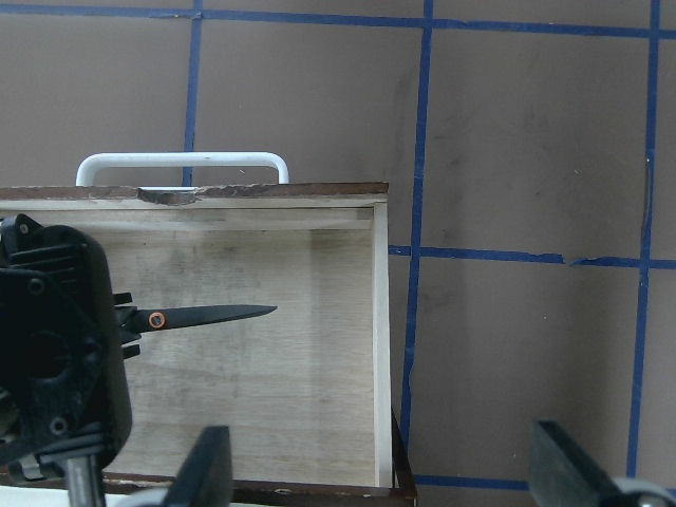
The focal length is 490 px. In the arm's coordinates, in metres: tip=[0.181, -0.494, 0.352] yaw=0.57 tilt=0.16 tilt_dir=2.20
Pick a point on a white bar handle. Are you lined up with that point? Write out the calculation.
White bar handle: pixel (92, 164)
Spot straight below the gripper: (361, 344)
Offset right in the image ≈ -0.205 m
Offset up in the image ≈ 0.146 m
Image right, in the arm's axes = (cos(yaw), sin(yaw)) = (cos(0.57), sin(0.57)) = (0.842, 0.540)
Image up, in the arm's axes = (-sin(yaw), cos(yaw)) = (-0.540, 0.842)
Move = offset right × image right + offset up × image up = -0.205 × (0.842, 0.540) + 0.146 × (-0.540, 0.842) = (-0.251, 0.012) m
Target = tip + move = (0.181, -0.494) + (-0.251, 0.012) = (-0.070, -0.482) m
Length of the move = √((-0.251)² + 0.012²) = 0.251 m
Lined up (within 0.02 m)? 0.251 ≥ 0.02, so no
